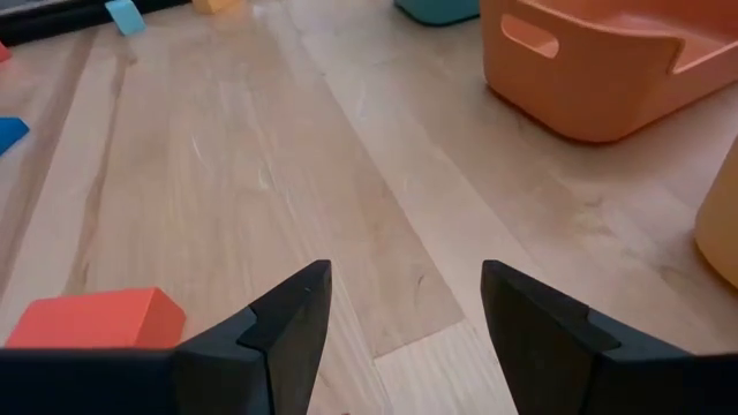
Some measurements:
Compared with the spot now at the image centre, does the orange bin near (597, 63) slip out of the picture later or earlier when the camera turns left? Earlier
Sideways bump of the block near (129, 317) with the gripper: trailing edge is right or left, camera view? Right
